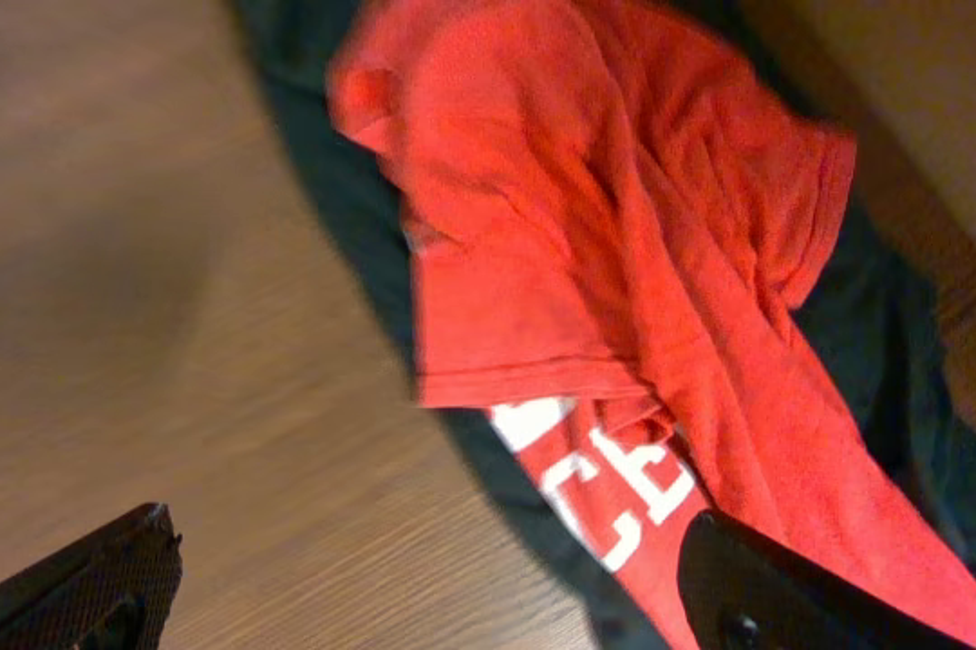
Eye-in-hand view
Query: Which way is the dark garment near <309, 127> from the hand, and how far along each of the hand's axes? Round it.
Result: left: 0.06 metres, up: 0.04 metres and forward: 0.25 metres
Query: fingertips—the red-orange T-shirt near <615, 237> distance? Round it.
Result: 0.23 metres
